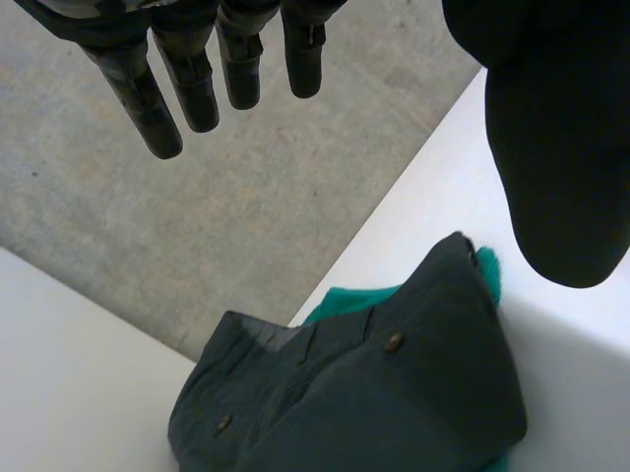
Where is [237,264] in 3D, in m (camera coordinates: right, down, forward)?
(-0.133, 0.042, 0.659)

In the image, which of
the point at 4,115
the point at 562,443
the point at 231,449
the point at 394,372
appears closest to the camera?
the point at 562,443

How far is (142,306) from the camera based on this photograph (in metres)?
0.649

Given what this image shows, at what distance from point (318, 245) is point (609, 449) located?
1.728ft

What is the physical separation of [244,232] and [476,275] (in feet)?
1.462

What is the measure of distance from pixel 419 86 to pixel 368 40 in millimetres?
113

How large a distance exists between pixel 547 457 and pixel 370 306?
21.9 cm

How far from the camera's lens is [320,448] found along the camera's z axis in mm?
209

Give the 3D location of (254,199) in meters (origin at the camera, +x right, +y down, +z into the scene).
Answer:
(-0.102, -0.067, 0.644)

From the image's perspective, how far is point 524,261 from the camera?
28.2cm

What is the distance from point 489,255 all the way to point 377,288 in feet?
0.587

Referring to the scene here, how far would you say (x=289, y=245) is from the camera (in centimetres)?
66.7

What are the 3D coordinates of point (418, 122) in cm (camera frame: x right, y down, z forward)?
(17.7, -20.1, 66.2)

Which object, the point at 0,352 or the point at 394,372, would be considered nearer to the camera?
the point at 394,372

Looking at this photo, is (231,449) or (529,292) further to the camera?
(231,449)

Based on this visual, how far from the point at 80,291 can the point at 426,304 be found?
23.11 inches

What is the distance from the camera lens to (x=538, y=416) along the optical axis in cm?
20.3

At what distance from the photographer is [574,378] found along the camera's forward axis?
0.657 feet

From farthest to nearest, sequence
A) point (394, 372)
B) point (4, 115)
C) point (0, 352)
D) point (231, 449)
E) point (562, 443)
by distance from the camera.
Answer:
point (4, 115)
point (0, 352)
point (231, 449)
point (394, 372)
point (562, 443)

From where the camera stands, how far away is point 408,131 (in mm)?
662

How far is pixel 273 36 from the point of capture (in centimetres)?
60.4

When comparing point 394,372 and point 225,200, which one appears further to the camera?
point 225,200

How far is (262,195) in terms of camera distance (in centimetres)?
64.5
